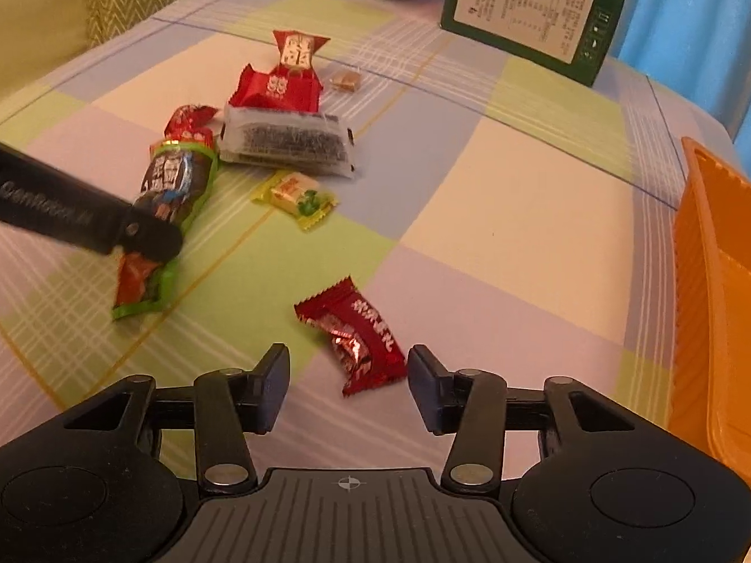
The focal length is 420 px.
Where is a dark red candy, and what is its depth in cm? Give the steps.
Location: (358, 342)
Endpoints: (324, 290), (381, 387)
Apparent size = √((381 − 324)² + (387 − 290)²) = 113 px
Real size ≈ 5.1 cm
Depth = focal length × real size / apparent size = 420 × 5.1 / 113 = 19.0 cm
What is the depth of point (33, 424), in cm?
14.2
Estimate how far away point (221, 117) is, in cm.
29.4
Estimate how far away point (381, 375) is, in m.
0.177
